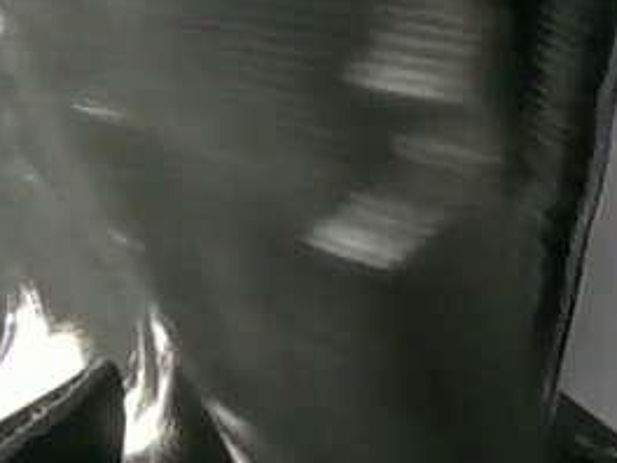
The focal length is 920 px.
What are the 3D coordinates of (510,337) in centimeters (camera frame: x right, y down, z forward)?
(2.4, 1.3, 10.6)

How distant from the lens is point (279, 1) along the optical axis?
0.10m

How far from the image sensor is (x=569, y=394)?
0.14m

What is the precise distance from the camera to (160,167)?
0.403ft

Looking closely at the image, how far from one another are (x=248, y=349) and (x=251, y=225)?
0.67 inches

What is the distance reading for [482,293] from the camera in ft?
0.34

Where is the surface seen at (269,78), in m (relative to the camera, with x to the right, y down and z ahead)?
(-0.004, -0.017, 0.106)

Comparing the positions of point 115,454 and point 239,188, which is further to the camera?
point 115,454

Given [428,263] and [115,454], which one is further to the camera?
[115,454]

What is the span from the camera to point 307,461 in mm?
119

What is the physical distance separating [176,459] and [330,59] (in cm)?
7.3

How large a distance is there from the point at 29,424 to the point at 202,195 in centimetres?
3.7

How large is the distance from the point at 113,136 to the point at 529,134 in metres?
0.06

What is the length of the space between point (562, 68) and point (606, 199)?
0.074ft

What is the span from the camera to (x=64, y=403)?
12.6cm

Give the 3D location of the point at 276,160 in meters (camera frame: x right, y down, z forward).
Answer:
(-0.004, -0.008, 0.110)

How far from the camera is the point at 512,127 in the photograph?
102 mm

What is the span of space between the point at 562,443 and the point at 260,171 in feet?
0.17

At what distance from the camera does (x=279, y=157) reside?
110 millimetres

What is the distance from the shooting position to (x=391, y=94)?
0.334 ft
